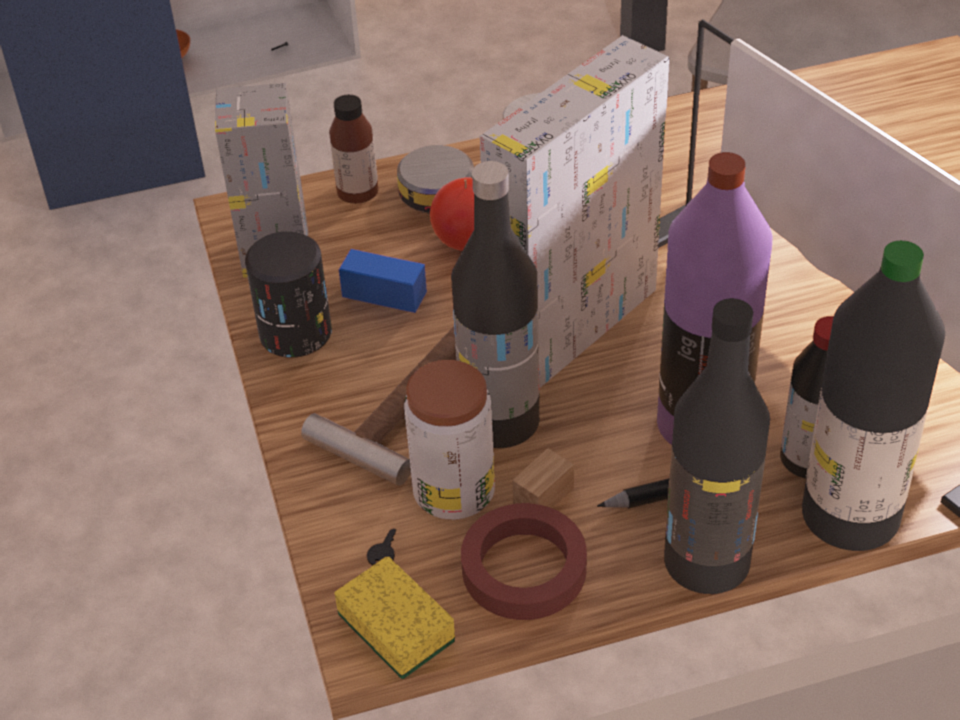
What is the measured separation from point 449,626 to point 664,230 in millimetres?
559

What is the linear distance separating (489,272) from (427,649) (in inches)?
12.66

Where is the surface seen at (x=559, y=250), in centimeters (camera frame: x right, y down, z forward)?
(7.3, -10.0, 146.0)

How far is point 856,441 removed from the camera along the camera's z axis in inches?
51.55

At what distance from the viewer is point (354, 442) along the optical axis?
4.863 feet

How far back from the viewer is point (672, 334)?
1406 millimetres

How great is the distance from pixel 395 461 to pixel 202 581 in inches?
47.25

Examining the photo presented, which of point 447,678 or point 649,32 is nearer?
point 447,678

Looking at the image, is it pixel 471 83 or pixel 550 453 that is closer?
pixel 550 453

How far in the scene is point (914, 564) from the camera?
100.23 inches

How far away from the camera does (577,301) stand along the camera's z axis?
1.532m

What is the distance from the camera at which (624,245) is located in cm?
155.1

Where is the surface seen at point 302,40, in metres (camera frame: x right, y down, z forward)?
(-0.403, -0.725, 3.625)

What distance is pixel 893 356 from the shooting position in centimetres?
123.8

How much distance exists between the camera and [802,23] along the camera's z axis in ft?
9.226

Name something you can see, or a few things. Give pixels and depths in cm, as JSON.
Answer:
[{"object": "jar", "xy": [450, 439], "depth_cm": 136.3}, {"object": "bottle", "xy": [873, 405], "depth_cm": 127.5}]

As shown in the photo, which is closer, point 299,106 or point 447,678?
point 447,678

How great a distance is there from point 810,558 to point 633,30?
7.471ft
